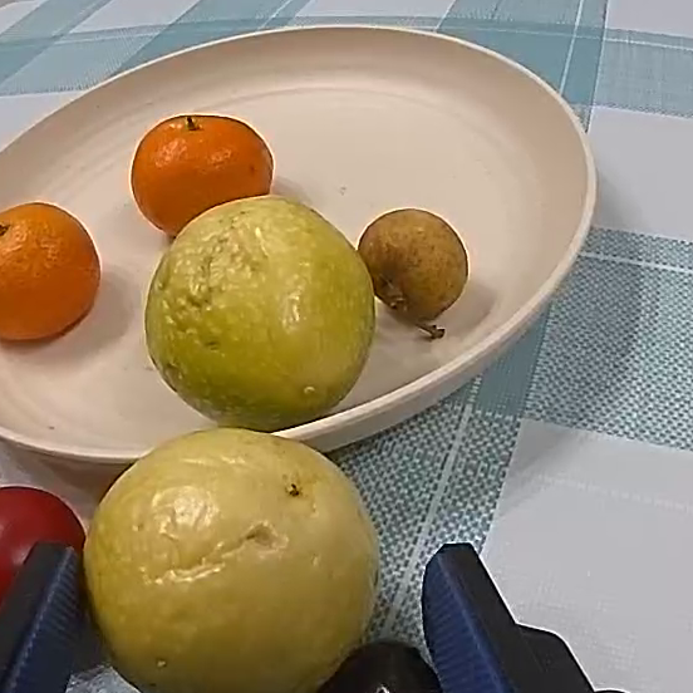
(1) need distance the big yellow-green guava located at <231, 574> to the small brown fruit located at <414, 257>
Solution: Close to 0.102 meters.
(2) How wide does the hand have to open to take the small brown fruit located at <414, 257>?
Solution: Roughly 0.029 meters.
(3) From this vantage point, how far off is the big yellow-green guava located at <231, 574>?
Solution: It's roughly 0.107 meters from the lens.
